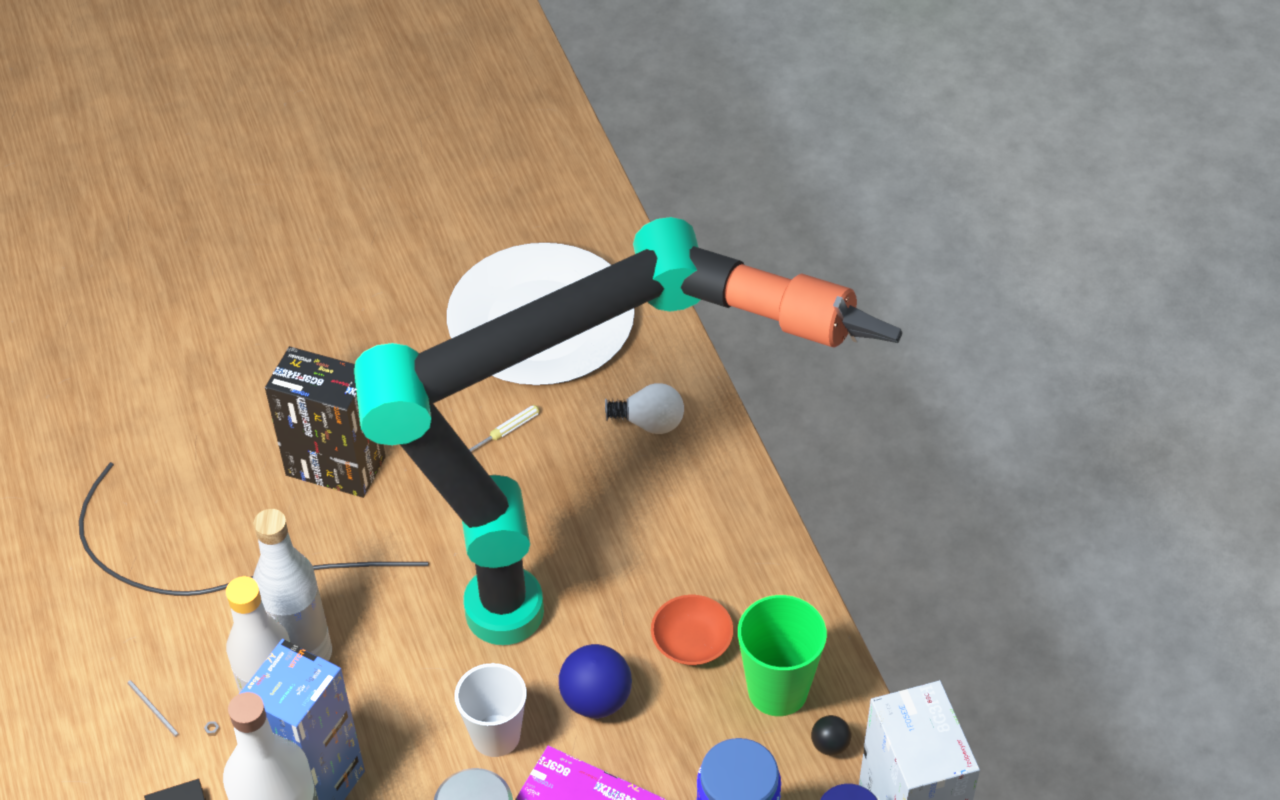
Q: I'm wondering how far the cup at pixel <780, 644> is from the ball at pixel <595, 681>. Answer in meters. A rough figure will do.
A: 0.2 metres.
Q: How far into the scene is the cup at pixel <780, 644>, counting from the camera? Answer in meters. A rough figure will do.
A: 2.1 metres.
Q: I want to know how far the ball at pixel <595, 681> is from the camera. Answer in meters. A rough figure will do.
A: 2.1 metres.
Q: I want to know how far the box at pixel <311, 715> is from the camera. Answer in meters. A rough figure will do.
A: 1.9 metres.
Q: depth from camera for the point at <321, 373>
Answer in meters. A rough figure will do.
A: 2.2 metres.
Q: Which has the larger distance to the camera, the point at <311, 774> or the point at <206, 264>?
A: The point at <206, 264>.
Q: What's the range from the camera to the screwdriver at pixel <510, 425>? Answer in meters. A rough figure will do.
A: 2.4 metres.
